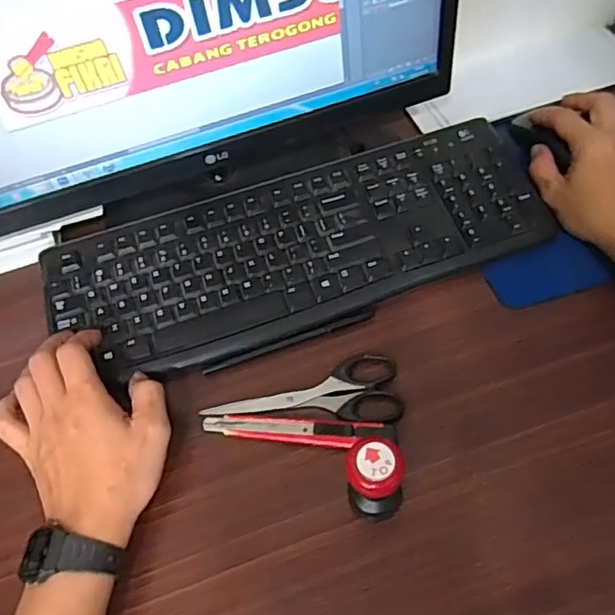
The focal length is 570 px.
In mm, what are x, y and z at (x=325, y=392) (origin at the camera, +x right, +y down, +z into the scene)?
(14, 66, 445)

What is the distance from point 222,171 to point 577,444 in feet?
1.31

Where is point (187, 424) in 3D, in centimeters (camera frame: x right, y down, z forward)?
(-9.4, 9.2, 44.5)

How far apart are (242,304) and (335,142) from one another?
20.7 cm

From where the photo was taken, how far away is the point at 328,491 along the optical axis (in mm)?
404

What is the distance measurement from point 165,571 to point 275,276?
23.9cm

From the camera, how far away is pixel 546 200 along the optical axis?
50.4cm

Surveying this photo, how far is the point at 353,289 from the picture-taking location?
481 mm

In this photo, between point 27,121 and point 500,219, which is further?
point 500,219

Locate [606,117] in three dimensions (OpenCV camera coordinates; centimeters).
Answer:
(26.0, -16.5, 49.5)

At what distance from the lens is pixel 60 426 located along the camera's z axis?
390 mm

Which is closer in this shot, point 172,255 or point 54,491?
point 54,491

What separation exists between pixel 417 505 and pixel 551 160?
332 millimetres

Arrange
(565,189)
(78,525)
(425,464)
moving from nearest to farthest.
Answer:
(78,525) → (425,464) → (565,189)

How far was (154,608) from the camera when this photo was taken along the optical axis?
0.37 meters

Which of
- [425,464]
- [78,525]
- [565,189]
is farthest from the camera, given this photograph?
[565,189]

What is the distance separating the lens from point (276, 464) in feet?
1.37

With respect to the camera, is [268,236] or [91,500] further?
[268,236]

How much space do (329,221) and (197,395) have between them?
0.19m

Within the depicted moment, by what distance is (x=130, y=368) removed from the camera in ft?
1.51

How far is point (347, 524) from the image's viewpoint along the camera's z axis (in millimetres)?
392

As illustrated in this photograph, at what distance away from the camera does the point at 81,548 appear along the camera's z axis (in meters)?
0.36

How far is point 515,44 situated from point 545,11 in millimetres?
40
